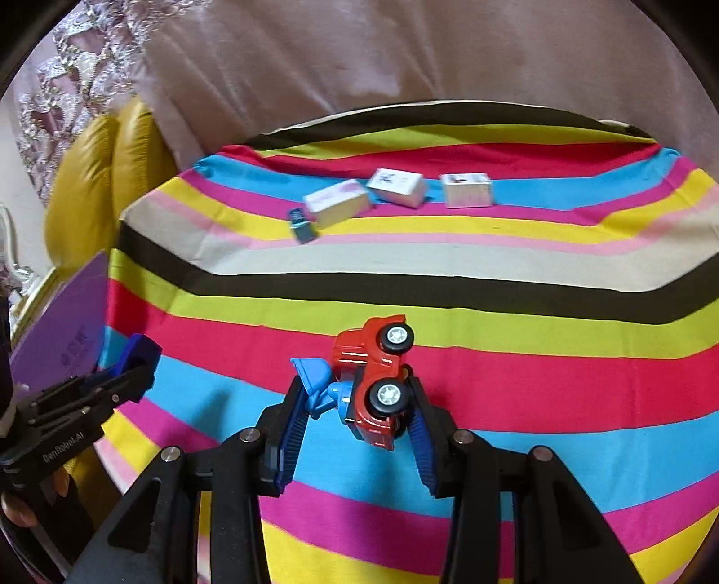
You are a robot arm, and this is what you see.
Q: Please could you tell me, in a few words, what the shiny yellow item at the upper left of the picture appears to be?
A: A shiny yellow cushion or padded seat back
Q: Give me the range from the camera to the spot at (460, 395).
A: 7.4 inches.
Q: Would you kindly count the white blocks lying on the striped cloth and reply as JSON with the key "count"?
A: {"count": 3}
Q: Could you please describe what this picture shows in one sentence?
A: A black gripper holds a small red and blue toy vehicle above a colourful striped cloth, with a few small objects lying further back and part of another gripper visible at the left.
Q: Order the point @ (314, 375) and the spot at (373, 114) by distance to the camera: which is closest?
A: The point @ (314, 375).
